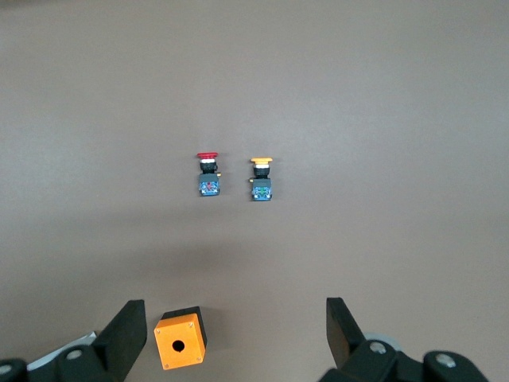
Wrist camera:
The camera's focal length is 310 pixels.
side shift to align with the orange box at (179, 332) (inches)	left: 5
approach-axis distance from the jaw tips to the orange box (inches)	14
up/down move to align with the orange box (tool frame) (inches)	down: 9
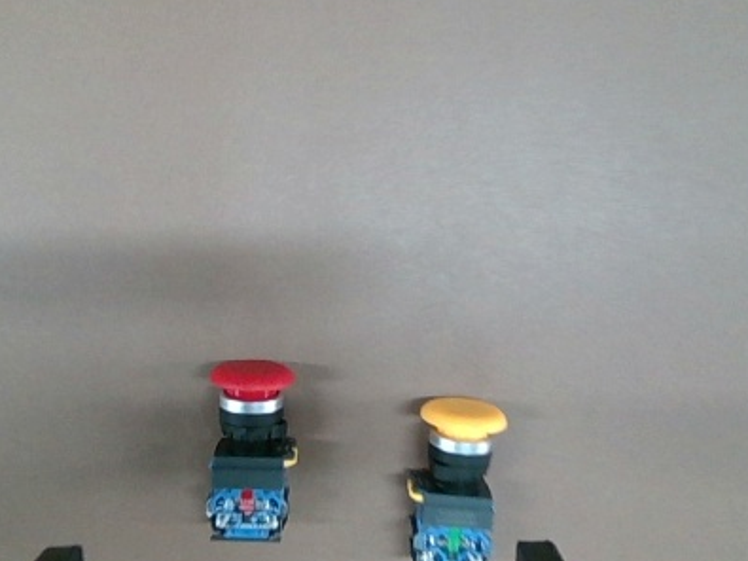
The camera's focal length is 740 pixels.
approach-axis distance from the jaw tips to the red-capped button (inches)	6
